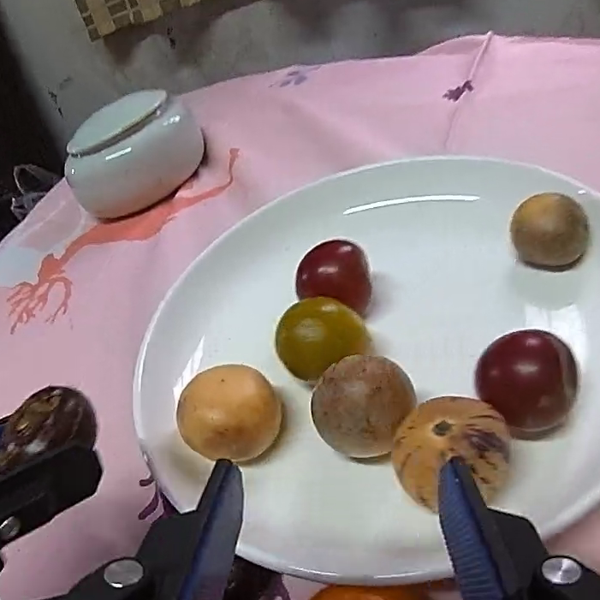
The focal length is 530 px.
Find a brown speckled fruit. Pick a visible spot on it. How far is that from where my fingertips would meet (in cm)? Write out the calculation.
Where the fingertips would meet: at (347, 484), depth ≈ 12.9 cm
Brown speckled fruit: at (364, 407), depth ≈ 19.6 cm
Forward = object depth - fingertip depth = 19.6 - 12.9 = 6.7 cm
Right of the fingertips ≈ 0.7 cm
Down from the fingertips ≈ -1.1 cm
Distance = √(forward² + right² + down²) = √(6.7² + 0.7² + (-1.1)²) = 6.8 cm
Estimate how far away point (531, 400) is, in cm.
17.7
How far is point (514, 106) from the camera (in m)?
0.38
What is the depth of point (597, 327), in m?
0.23
